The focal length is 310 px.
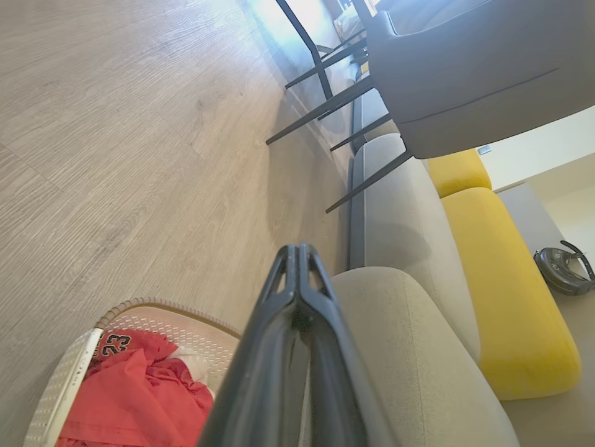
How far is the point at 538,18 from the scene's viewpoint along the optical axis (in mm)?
656

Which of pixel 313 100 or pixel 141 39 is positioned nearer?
pixel 141 39

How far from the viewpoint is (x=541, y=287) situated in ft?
4.528

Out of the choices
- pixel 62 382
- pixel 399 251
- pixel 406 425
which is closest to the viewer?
pixel 62 382

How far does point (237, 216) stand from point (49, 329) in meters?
0.453

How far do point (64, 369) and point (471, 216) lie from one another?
188.9 cm

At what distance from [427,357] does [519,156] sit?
226.1cm

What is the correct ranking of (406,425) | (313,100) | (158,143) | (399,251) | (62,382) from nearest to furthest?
(62,382), (406,425), (158,143), (399,251), (313,100)

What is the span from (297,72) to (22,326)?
5.040 feet

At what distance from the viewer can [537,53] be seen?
0.699 m

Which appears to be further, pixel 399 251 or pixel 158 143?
pixel 399 251

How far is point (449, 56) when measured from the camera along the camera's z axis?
30.59 inches

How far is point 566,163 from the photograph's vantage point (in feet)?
6.258

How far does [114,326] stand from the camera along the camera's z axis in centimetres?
39.4

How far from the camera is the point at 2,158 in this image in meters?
0.423

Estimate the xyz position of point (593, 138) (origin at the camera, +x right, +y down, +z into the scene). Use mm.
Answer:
(1977, -564, 1887)

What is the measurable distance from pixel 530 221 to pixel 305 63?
1712 millimetres

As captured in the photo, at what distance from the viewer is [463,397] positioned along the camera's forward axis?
593 millimetres

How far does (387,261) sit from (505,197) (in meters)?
1.536

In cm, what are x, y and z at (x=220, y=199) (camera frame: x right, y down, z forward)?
(-19.1, -6.1, 76.0)

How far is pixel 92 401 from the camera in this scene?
14.19 inches

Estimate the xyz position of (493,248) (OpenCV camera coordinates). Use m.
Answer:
(1.014, 0.126, 1.535)

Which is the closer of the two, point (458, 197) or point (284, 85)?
point (284, 85)
